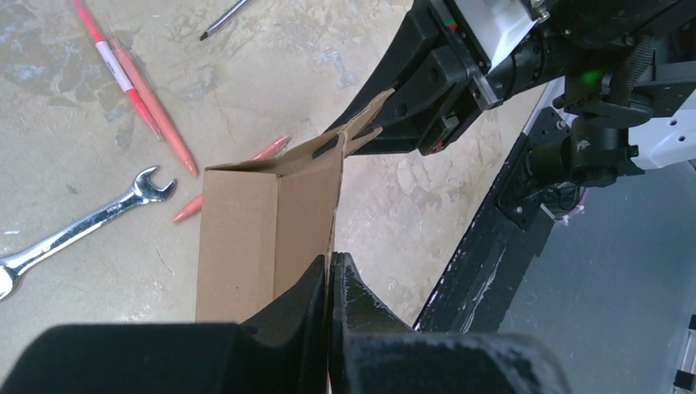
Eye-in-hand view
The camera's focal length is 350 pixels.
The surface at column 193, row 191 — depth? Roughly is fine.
0.35 m
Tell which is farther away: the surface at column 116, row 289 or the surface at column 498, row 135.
the surface at column 498, row 135
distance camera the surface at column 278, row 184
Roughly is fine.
0.23 m
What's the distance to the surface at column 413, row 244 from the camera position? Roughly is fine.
0.44 m
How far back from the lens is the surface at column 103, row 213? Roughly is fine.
0.31 m
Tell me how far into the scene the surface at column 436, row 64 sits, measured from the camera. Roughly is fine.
0.19 m
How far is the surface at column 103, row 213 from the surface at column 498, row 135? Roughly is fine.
0.50 m
